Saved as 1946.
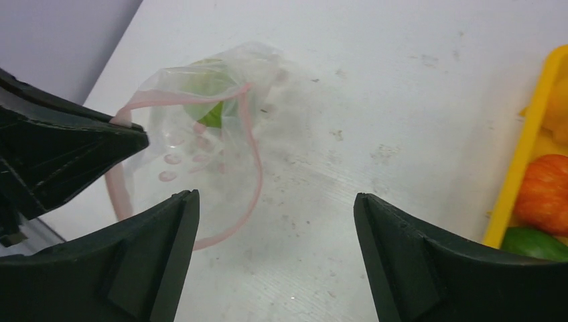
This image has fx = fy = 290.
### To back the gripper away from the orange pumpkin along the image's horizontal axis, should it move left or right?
left

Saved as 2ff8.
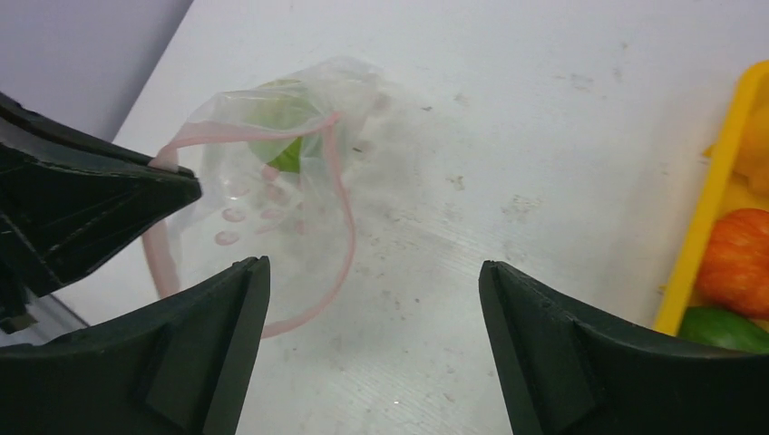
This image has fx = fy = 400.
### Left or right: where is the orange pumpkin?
right

